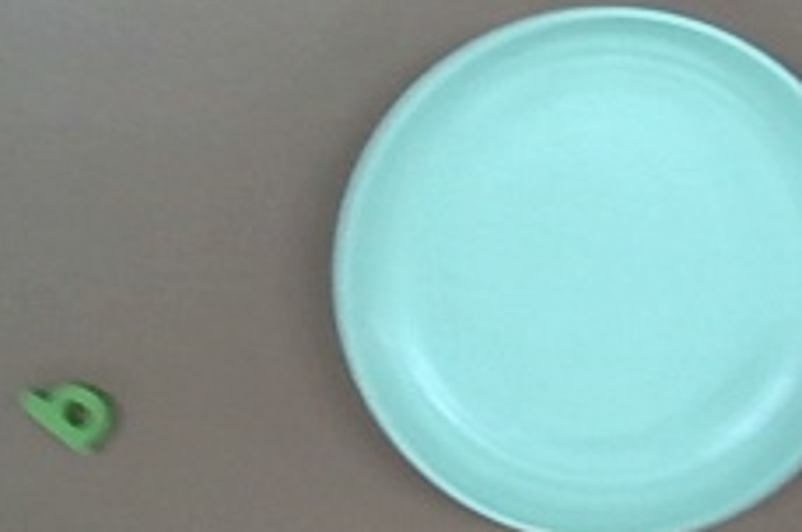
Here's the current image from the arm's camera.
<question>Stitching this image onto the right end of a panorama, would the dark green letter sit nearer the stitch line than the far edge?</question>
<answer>yes</answer>
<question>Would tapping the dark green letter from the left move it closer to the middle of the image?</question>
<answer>yes</answer>
